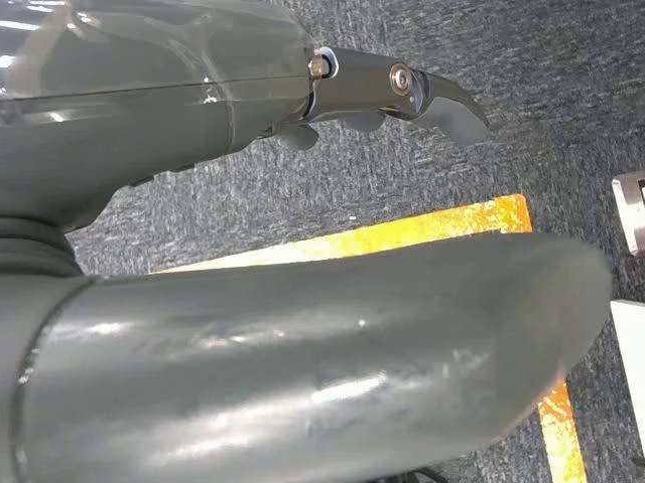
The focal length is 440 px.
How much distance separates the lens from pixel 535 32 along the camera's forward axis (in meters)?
0.685

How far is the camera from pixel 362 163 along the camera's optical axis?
2.484ft

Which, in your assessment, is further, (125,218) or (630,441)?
(125,218)

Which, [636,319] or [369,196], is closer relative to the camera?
[636,319]

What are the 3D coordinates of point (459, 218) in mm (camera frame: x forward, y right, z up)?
(692, 222, 37)

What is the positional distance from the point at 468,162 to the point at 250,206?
39.4 cm

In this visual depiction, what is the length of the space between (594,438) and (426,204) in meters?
0.430

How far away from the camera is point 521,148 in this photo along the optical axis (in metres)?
0.673

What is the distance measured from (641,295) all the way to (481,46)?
0.469m

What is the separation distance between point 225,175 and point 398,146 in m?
0.331

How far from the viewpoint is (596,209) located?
0.627 m

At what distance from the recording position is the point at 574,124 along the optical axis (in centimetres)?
64.9

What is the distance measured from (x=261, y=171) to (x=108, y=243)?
0.357 metres

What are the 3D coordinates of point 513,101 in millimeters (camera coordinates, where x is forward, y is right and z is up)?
(685, 311, 229)

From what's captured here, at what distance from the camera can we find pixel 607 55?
0.645m

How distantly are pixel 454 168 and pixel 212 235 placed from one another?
45.6 cm

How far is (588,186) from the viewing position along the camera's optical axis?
2.079 feet

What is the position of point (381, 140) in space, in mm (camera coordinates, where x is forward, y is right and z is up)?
(751, 103, 175)

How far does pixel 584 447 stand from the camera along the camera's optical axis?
0.600 meters

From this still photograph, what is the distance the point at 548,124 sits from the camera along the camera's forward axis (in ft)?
2.174

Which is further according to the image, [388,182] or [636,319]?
[388,182]
